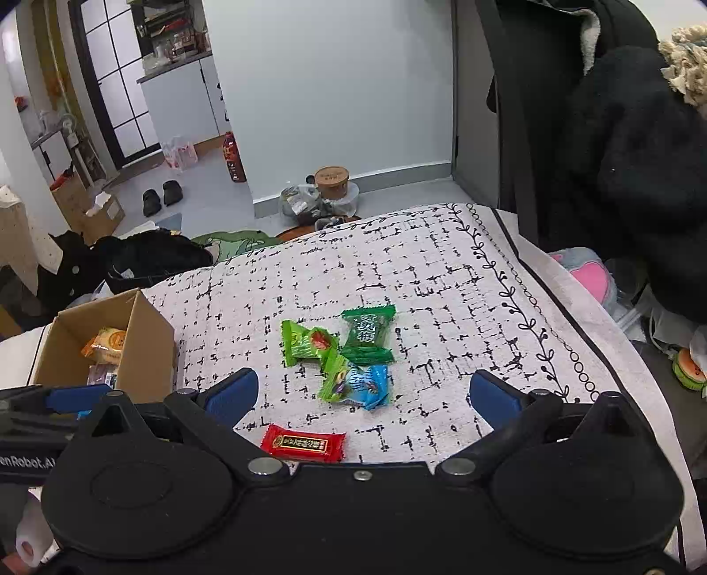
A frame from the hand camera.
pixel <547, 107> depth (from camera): 0.29 m
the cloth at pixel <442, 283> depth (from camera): 0.36 m
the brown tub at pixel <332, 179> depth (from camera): 1.21 m
